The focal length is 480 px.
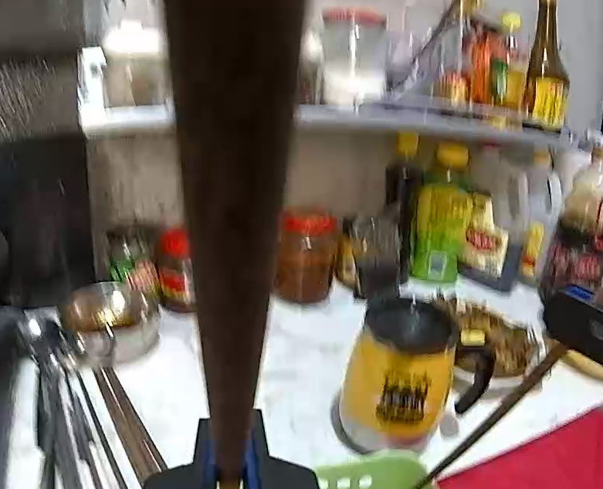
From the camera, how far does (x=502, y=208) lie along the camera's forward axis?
2.606 ft

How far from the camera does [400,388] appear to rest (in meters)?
0.387

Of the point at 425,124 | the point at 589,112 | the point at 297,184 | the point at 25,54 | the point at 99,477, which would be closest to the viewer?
the point at 99,477

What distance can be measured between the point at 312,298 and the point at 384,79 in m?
0.333

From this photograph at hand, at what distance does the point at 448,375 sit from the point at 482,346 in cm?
4.3

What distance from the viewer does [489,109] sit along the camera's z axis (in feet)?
2.247

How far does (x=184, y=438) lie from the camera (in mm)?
426

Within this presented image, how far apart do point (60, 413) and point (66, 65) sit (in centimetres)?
42.8

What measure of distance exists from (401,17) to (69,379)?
24.73 inches

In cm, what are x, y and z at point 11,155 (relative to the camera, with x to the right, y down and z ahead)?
(-36.9, -13.0, 53.4)

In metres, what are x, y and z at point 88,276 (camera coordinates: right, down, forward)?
(-0.305, 0.041, 0.635)

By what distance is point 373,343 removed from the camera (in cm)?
39.8

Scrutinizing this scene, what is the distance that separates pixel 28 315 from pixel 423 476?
0.554 meters

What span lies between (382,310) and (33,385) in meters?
0.392

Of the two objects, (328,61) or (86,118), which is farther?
(328,61)

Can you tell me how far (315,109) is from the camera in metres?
0.557

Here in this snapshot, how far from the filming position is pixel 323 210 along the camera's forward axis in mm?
733

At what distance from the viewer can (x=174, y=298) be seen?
0.634 metres

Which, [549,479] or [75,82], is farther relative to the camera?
[75,82]

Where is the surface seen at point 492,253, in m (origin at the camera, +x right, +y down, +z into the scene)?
(0.341, 0.006, 0.799)

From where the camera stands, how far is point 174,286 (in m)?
0.627

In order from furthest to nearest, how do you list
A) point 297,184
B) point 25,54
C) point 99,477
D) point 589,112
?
point 589,112
point 297,184
point 25,54
point 99,477

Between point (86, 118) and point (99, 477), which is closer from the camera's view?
point (99, 477)
